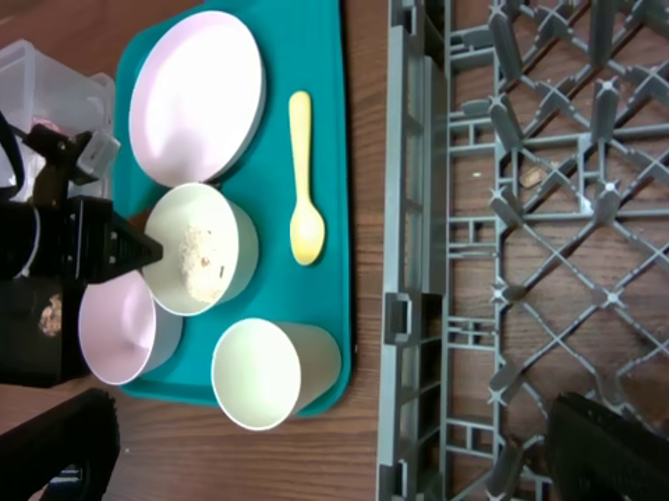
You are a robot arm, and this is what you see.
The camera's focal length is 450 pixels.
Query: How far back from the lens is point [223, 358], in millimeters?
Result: About 331 millimeters.
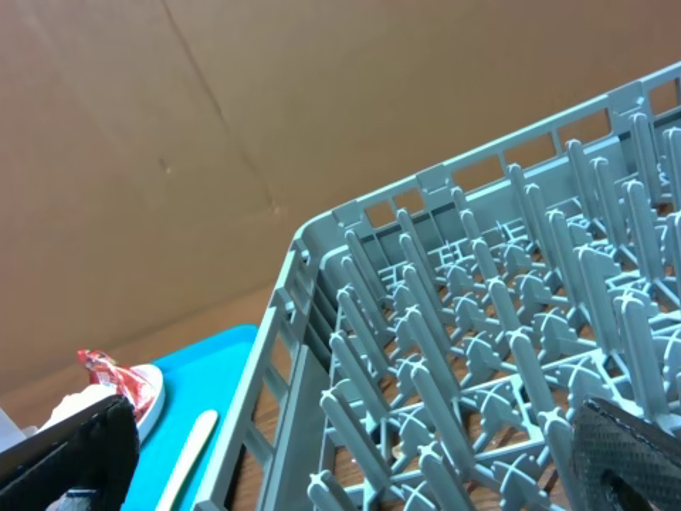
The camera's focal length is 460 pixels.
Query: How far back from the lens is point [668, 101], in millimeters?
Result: About 412 millimeters.
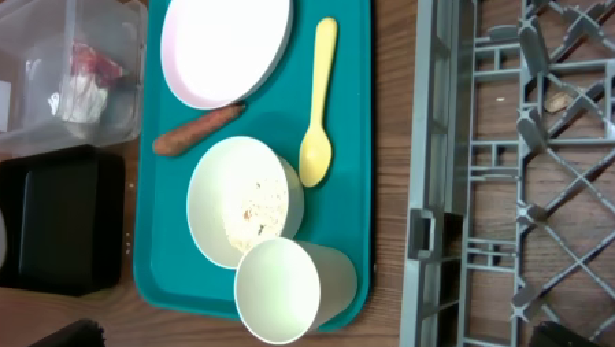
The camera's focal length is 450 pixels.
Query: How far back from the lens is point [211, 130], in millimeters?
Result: About 481 millimeters.
